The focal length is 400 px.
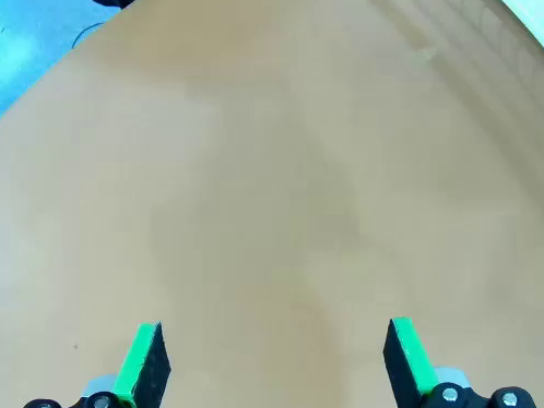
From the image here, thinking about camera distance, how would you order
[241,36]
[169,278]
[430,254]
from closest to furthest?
[430,254]
[169,278]
[241,36]

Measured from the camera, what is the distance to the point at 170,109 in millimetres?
323

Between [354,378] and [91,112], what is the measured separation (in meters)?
0.319

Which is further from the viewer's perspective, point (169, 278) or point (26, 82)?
point (26, 82)

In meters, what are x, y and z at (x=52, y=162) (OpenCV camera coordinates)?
(-0.205, -0.041, 0.332)

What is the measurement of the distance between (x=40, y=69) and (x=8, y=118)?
1.201m

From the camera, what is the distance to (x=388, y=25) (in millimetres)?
312

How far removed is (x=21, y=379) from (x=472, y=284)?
412 mm

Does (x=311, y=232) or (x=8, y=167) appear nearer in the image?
(x=311, y=232)

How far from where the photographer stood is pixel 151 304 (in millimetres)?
300

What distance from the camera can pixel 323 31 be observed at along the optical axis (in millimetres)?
318

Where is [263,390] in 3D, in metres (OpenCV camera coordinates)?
(-0.006, 0.141, 0.279)

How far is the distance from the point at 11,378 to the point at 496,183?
47.6 cm

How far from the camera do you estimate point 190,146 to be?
0.316 meters

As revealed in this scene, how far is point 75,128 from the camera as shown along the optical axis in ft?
1.094

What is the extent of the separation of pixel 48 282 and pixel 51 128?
0.146 meters

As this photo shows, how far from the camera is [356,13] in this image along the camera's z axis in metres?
0.317

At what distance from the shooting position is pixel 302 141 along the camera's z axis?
0.305 m

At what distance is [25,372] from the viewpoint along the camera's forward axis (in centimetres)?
30.4

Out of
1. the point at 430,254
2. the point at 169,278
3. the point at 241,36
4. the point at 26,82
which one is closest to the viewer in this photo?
the point at 430,254

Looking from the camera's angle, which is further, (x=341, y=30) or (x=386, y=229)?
(x=341, y=30)

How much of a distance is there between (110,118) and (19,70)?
1.389 m

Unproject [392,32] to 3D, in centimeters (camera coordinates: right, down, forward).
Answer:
(10.4, -14.9, 31.1)
